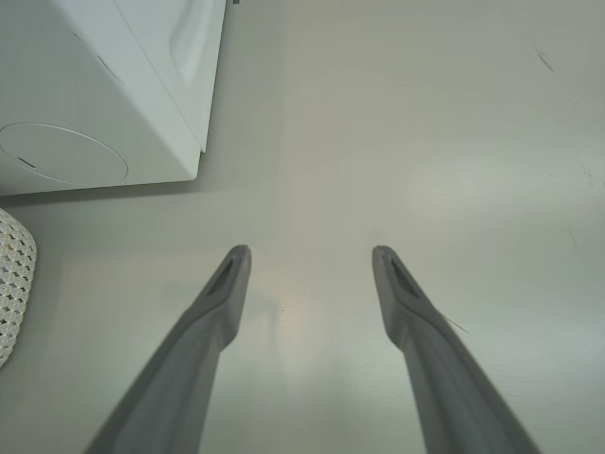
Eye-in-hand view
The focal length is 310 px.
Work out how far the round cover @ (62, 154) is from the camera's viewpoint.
Approximately 29.5 centimeters.

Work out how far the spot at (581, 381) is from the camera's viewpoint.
Approximately 26.8 centimeters.

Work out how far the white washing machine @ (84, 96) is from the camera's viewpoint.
Approximately 23.7 centimeters.

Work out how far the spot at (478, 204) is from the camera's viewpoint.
Approximately 35.1 centimeters.

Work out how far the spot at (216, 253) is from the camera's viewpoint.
Approximately 34.8 centimeters.

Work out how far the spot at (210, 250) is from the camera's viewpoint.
Approximately 35.0 centimeters.

